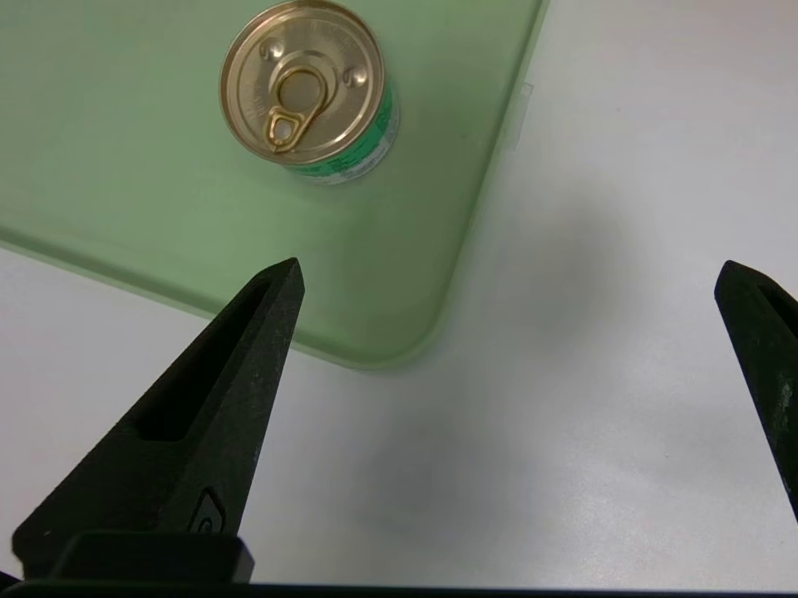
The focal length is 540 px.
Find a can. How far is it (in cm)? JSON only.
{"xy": [307, 92], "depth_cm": 20.6}
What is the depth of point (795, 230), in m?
0.218
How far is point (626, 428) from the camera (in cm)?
21.9
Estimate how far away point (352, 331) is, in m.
0.233
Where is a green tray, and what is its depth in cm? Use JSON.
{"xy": [88, 167], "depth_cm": 25.3}
